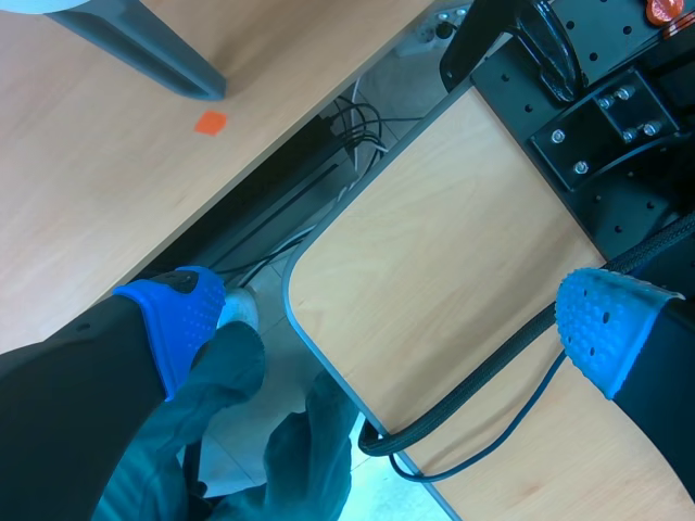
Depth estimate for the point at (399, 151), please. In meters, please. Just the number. 0.351
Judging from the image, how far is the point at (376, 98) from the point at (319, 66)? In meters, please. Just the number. 0.639
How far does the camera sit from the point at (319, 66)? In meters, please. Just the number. 0.355
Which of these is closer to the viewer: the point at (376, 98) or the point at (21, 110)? point at (21, 110)
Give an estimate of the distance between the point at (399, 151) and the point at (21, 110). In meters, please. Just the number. 0.336
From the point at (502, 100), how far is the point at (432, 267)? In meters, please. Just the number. 0.142
